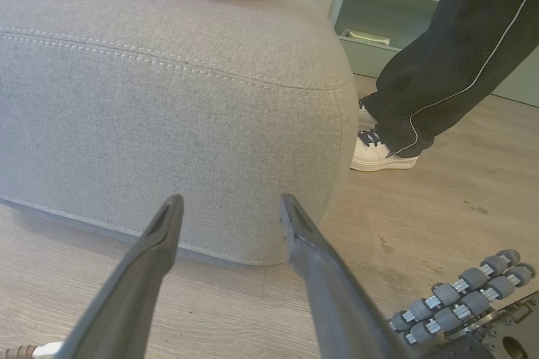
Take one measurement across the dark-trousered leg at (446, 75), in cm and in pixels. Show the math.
Actual size ≈ 21.2 cm
Edge pixels: (412, 42), (476, 104)
Size in pixels = sqrt((476 - 412)^2 + (104 - 42)^2) = 89 px
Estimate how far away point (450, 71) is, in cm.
51.2
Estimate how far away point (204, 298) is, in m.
0.38
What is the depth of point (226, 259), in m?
0.31
